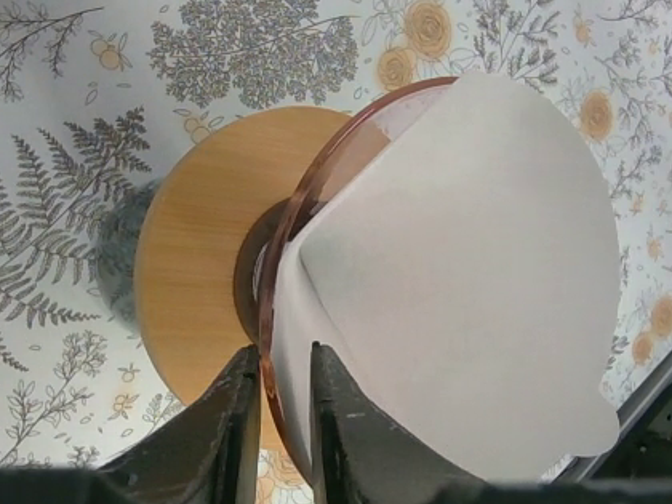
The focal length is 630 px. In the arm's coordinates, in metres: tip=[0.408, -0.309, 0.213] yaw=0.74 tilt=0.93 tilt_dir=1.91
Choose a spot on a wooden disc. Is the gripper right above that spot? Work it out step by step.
Wooden disc: at (247, 167)
Going straight down, the gripper lands at: (199, 336)
Offset right in the picture ≈ 0.015 m
Offset up in the picture ≈ 0.054 m
Picture right, in the arm's axes = (cos(yaw), sin(yaw)) = (cos(0.74), sin(0.74)) = (0.738, 0.674)
Picture up, in the arm's axes = (-sin(yaw), cos(yaw)) = (-0.674, 0.738)
Move = offset right × picture right + offset up × picture up = 0.015 × (0.738, 0.674) + 0.054 × (-0.674, 0.738) = (-0.025, 0.050) m
Goal = tip + move = (0.408, -0.309) + (-0.025, 0.050) = (0.383, -0.259) m
Length of the move = √((-0.025)² + 0.050²) = 0.056 m
Lined up (within 0.02 m)? 0.056 ≥ 0.02, so no
